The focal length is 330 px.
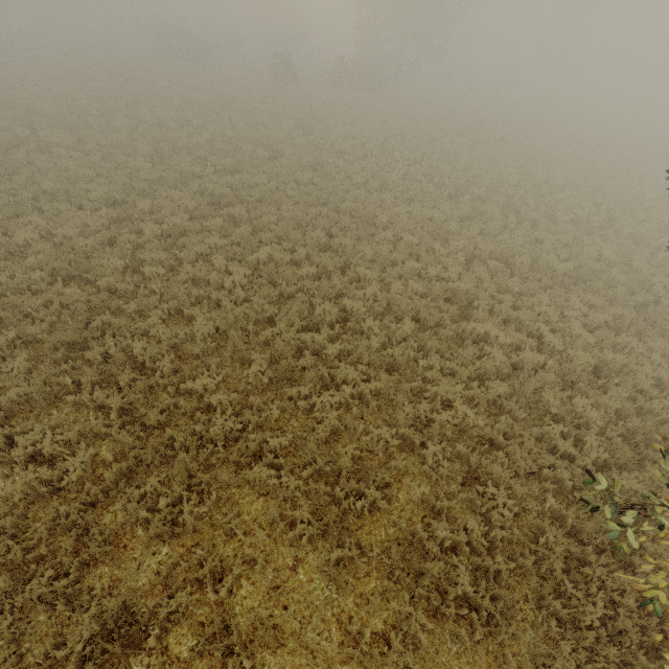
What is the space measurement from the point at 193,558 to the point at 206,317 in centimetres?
512

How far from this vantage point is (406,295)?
957 centimetres

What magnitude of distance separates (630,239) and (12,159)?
2511 centimetres

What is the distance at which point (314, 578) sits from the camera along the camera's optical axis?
4.85m

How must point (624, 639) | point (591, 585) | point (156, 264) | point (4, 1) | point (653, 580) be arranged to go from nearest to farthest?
point (653, 580) → point (624, 639) → point (591, 585) → point (156, 264) → point (4, 1)

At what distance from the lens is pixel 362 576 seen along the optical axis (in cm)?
491

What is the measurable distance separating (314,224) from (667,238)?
14.8 meters

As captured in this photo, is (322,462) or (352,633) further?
(322,462)

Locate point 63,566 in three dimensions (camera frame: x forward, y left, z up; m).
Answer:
(4.67, 3.79, -3.23)

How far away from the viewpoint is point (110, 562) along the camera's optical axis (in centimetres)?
456

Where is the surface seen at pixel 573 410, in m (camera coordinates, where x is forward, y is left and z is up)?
(7.29, -5.20, -1.65)

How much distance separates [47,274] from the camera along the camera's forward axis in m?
8.79

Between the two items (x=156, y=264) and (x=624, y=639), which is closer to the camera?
(x=624, y=639)

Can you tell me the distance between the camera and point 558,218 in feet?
48.6

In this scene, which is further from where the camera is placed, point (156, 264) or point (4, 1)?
point (4, 1)

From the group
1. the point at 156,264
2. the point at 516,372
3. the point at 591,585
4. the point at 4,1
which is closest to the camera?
the point at 591,585

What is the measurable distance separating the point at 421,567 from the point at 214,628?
2815 millimetres

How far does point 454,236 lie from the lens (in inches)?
485

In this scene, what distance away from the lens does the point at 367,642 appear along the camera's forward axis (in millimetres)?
4406

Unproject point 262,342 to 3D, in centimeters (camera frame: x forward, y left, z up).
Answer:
(800, 171, -19)

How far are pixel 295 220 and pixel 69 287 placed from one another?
7196 mm
